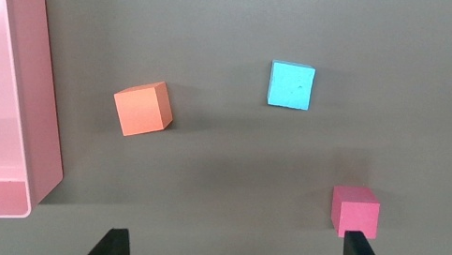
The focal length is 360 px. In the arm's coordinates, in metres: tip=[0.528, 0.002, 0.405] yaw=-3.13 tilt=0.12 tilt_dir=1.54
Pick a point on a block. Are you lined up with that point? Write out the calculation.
Block: at (142, 106)
Spot straight below the gripper: (255, 86)
Gap right in the picture ≈ -0.158 m
Gap up in the picture ≈ -0.014 m
Picture right, in the arm's axes = (cos(yaw), sin(yaw)) = (cos(-3.13), sin(-3.13)) = (-1.000, -0.012)
Picture up, in the arm's axes = (-sin(yaw), cos(yaw)) = (0.012, -1.000)
Move = gap right · picture right + gap up · picture up = -0.158 · (-1.000, -0.012) + (-0.014) · (0.012, -1.000) = (0.158, 0.016) m
New position = tip + move = (0.528, 0.002) + (0.158, 0.016) = (0.686, 0.018) m
Distance to move = √(0.158² + 0.016²) = 0.159 m
Lined up (within 0.02 m)? 0.159 ≥ 0.02, so no
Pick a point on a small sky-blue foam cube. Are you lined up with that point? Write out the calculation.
Small sky-blue foam cube: at (290, 87)
Spot straight below the gripper: (255, 86)
Gap right in the picture ≈ 0.049 m
Gap up in the picture ≈ 0.007 m
Picture right, in the arm's axes = (cos(yaw), sin(yaw)) = (cos(-3.13), sin(-3.13)) = (-1.000, -0.012)
Picture up, in the arm's axes = (-sin(yaw), cos(yaw)) = (0.012, -1.000)
Move = gap right · picture right + gap up · picture up = 0.049 · (-1.000, -0.012) + 0.007 · (0.012, -1.000) = (-0.049, -0.008) m
New position = tip + move = (0.528, 0.002) + (-0.049, -0.008) = (0.479, -0.006) m
Distance to move = √((-0.049)² + (-0.008)²) = 0.050 m
Lined up (within 0.02 m)? 0.050 ≥ 0.02, so no
